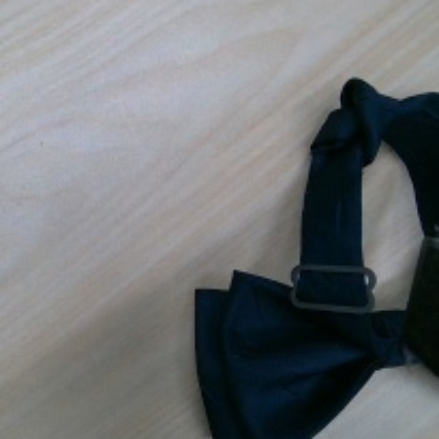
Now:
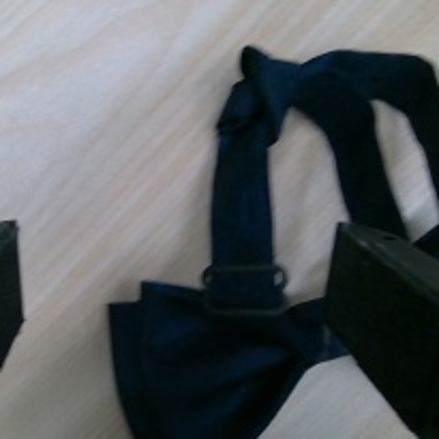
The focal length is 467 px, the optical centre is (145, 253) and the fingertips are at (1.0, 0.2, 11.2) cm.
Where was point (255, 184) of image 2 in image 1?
[349, 197]
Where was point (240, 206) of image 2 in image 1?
[334, 215]
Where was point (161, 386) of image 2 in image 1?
[240, 368]
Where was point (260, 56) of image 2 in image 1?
[367, 88]
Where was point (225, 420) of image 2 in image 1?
[296, 407]
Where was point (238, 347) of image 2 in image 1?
[316, 342]
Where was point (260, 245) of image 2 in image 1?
[351, 249]
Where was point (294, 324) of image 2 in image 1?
[372, 327]
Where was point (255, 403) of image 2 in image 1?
[325, 396]
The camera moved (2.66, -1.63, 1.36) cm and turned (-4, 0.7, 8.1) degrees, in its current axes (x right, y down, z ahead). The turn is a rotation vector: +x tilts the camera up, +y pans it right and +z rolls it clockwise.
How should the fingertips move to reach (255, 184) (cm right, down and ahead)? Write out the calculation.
In image 1: (349, 197)
Lens distortion: small
With the camera's turn undone = (349, 197) rotated by (4, -0.7, -8.1) degrees = (333, 136)
Parallax in x = 333 − 255 = 78 px
Pixels from centre = 333 − 145 = 188 px
Depth = (focal length × move right − pixels from centre × move ahead) ÷ parallax = (467 × 2.66 − 188 × 1.36) ÷ 78 = (1242.22 − 255.68) ÷ 78 = 986.54 ÷ 78 = 12.6 cm
Right of the camera = (x − centre x) × depth ÷ focal length = (255 − 145) × 12.6 ÷ 467 = 3.0 cm
Down from the camera = (y − centre y) × depth ÷ focal length = (184 − 253) × 12.6 ÷ 467 = -1.9 cm
Offset = (right, down, depth) − fingertips = (3.0, -1.9, 12.6) − (1.0, 0.2, 11.2) = (2.0, -2.1, 1.4) cm
Between the fingers? no
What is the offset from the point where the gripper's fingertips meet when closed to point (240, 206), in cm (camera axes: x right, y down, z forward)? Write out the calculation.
In image 1: (334, 215)
Lens distortion: small
With the camera's turn undone = (334, 215) rotated by (4, -0.7, -8.1) degrees = (320, 156)
Parallax in x = 320 − 240 = 80 px
Pixels from centre = 320 − 145 = 175 px
Depth = (focal length × move right − pixels from centre × move ahead) ÷ parallax = (467 × 2.66 − 175 × 1.36) ÷ 80 = (1242.22 − 238) ÷ 80 = 1004.22 ÷ 80 = 12.6 cm
Right of the camera = (x − centre x) × depth ÷ focal length = (240 − 145) × 12.6 ÷ 467 = 2.6 cm
Down from the camera = (y − centre y) × depth ÷ focal length = (206 − 253) × 12.6 ÷ 467 = -1.3 cm
Offset = (right, down, depth) − fingertips = (2.6, -1.3, 12.6) − (1.0, 0.2, 11.2) = (1.6, -1.5, 1.4) cm
Between the fingers? no
